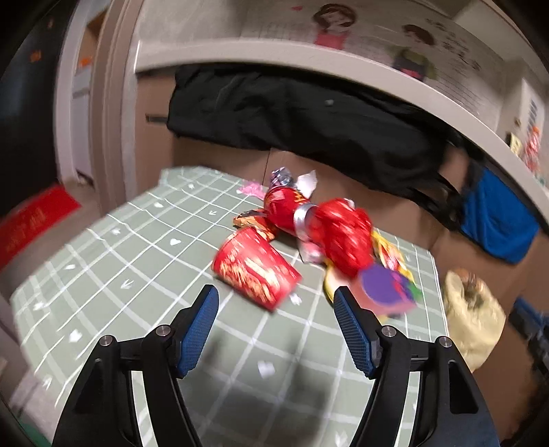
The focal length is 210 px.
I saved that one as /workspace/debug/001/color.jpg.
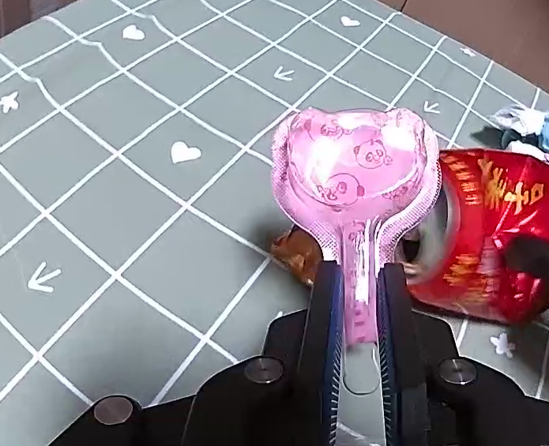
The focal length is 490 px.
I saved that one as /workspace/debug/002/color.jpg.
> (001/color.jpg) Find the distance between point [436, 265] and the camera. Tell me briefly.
Around 41.9 centimeters.
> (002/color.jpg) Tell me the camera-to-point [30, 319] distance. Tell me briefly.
About 17.6 centimeters from the camera.
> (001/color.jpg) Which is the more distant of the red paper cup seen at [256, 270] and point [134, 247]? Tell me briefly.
Point [134, 247] is further away.
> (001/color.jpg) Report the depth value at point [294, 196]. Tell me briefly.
Depth: 33.0 centimeters.
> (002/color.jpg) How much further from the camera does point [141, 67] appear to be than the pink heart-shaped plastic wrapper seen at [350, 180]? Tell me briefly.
By about 14.3 centimeters.
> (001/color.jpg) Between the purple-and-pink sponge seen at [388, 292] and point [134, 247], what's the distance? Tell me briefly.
They're about 33.9 centimeters apart.
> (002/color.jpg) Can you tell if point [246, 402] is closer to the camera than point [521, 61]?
yes
